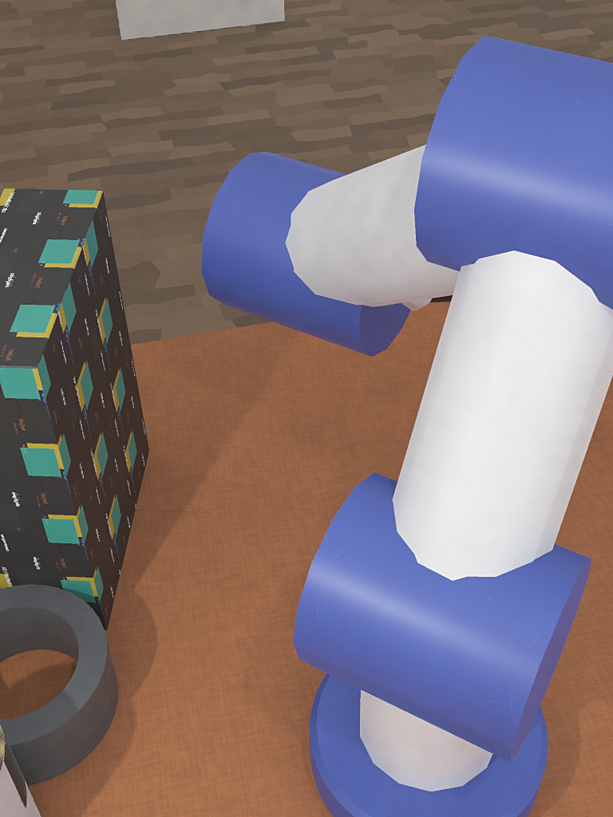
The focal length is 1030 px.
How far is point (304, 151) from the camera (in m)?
2.62
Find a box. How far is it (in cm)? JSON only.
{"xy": [65, 398], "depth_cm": 56.7}
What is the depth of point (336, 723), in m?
0.59
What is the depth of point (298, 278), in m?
0.62
